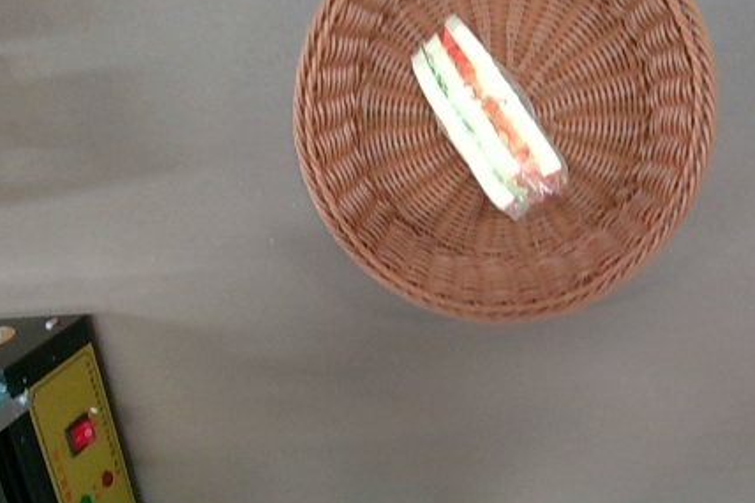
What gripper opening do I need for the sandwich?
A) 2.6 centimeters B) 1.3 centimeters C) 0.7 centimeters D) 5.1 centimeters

D

